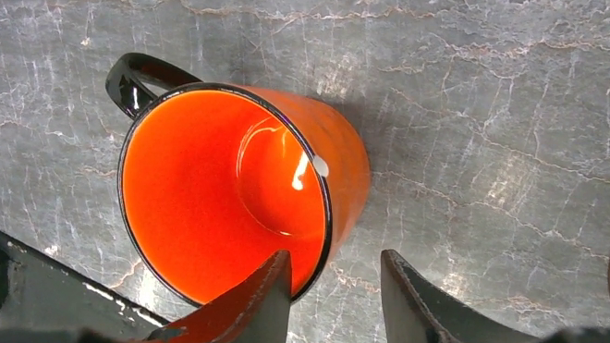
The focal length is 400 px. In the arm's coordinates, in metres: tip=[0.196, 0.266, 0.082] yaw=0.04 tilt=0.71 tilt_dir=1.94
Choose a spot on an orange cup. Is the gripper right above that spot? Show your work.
Orange cup: pixel (245, 162)
Where the gripper would land: (337, 258)
Offset right in the image ≈ -0.062 m
Offset up in the image ≈ 0.029 m
Image right, in the arm's axes = (cos(yaw), sin(yaw)) = (cos(0.04), sin(0.04)) = (0.999, 0.040)
Image up, in the arm's axes = (-sin(yaw), cos(yaw)) = (-0.040, 0.999)
Move = offset right × image right + offset up × image up = -0.062 × (0.999, 0.040) + 0.029 × (-0.040, 0.999) = (-0.063, 0.026) m
Goal = tip + move = (0.196, 0.266) + (-0.063, 0.026) = (0.133, 0.292) m
Distance to move = √((-0.063)² + 0.026²) = 0.068 m
Lined up (within 0.02 m)? 0.068 ≥ 0.02, so no
